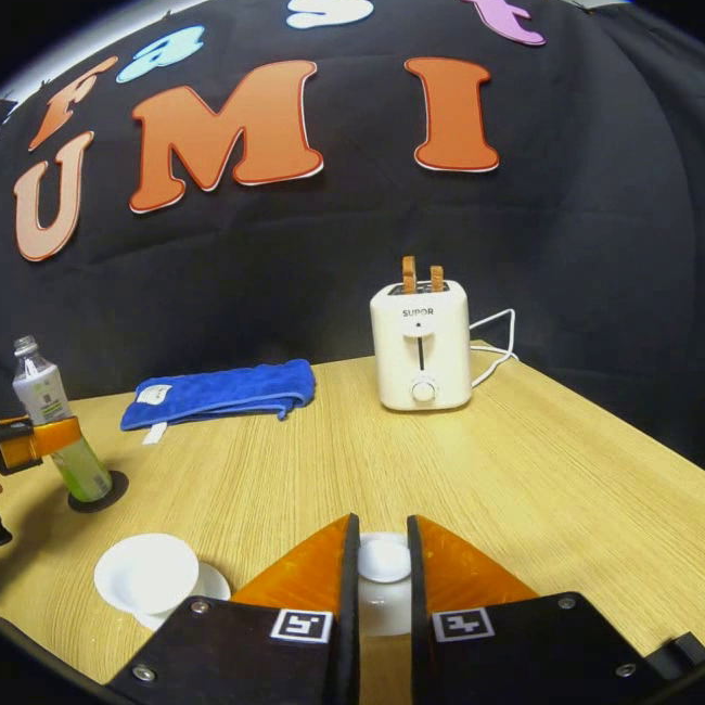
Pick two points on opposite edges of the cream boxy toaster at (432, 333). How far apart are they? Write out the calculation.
Physical span ≈ 12.3 cm
Endpoints: (373, 336), (468, 332)
Apparent span = √((468 − 373)² + (336 − 332)²) = 95 px
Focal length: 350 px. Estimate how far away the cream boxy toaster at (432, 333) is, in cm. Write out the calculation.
Depth = focal length × physical span ÷ apparent span = 350 × 12.3 ÷ 95 = 45.3 cm
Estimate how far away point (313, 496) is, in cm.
31.7
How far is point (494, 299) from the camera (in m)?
0.682
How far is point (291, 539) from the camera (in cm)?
25.6
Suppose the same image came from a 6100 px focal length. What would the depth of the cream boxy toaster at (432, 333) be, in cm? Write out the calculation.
Depth = focal length × physical span ÷ apparent span = 6100 × 12.3 ÷ 95 = 789.8 cm
